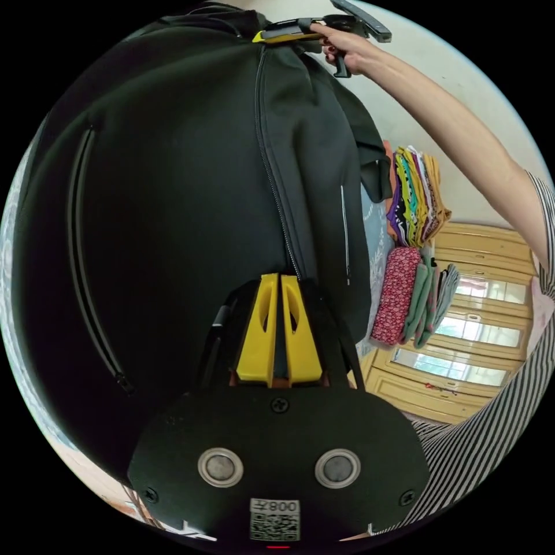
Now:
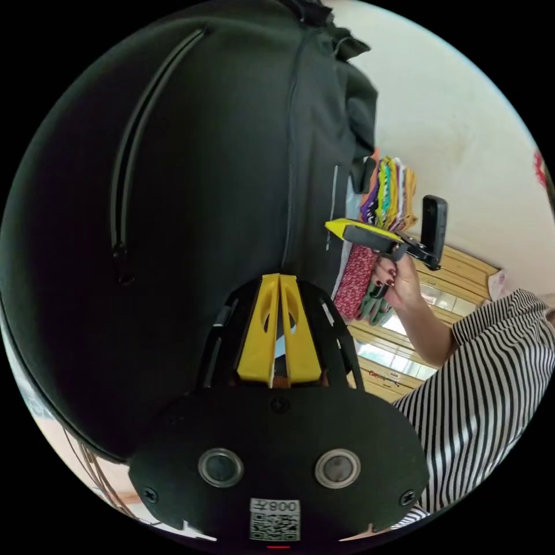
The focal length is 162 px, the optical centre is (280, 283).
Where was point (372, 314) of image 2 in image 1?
[415, 333]
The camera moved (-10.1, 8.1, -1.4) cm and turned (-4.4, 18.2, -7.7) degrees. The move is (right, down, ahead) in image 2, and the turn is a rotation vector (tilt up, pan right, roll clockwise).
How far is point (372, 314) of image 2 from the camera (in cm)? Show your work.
Same point in image 1: (415, 333)
Lens distortion: too large to triangulate
Estimated depth ~ 73.6 cm
